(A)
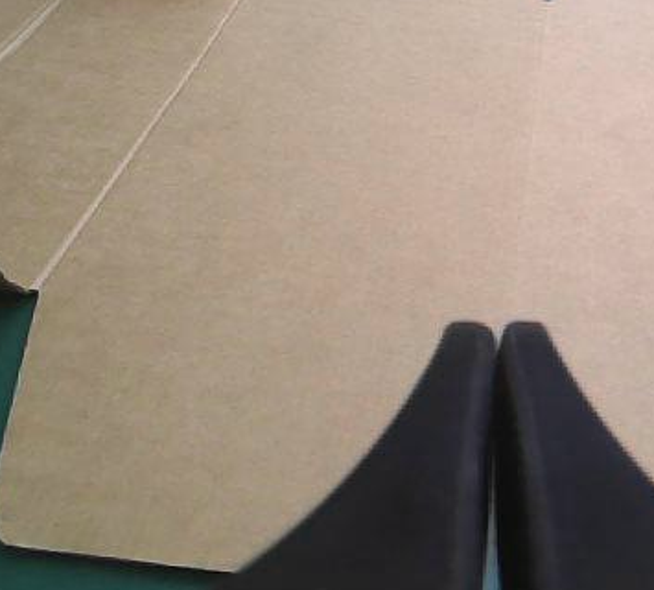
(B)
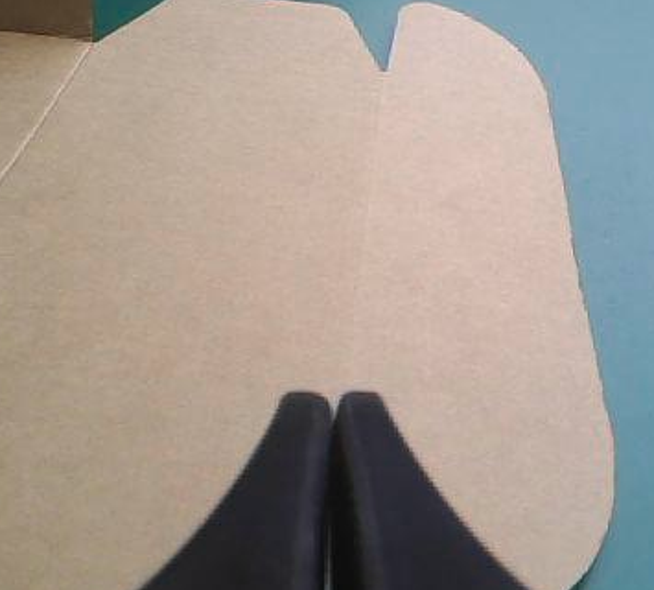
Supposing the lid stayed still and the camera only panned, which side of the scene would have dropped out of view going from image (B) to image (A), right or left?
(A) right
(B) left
A
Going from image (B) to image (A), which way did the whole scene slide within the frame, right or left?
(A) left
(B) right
B
